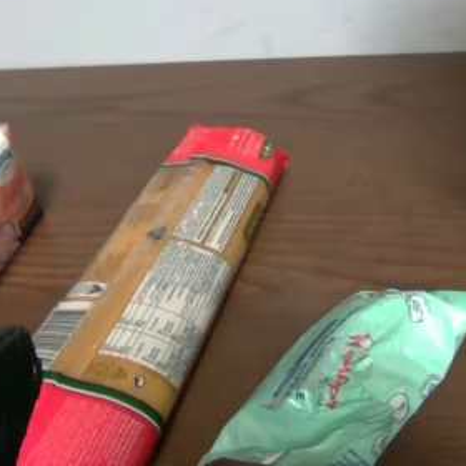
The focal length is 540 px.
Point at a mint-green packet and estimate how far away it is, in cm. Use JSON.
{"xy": [356, 375], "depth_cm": 22.4}
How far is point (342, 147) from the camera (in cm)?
45.6
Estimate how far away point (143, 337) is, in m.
0.27
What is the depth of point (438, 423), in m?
0.25
